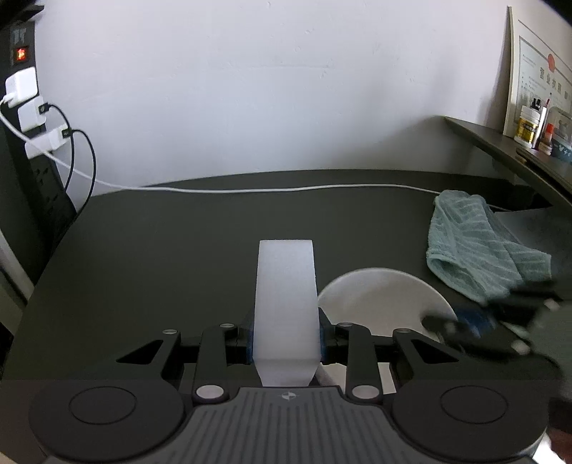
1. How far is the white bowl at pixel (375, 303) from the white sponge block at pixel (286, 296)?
approximately 4 inches
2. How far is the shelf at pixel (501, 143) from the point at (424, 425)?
approximately 20 inches
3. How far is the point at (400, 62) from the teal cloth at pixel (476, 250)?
approximately 13 inches
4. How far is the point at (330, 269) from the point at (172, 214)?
approximately 9 inches
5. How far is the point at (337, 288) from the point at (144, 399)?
approximately 6 inches
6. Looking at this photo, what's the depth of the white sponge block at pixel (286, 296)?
approximately 5 inches
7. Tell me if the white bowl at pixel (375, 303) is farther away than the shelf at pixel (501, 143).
nope
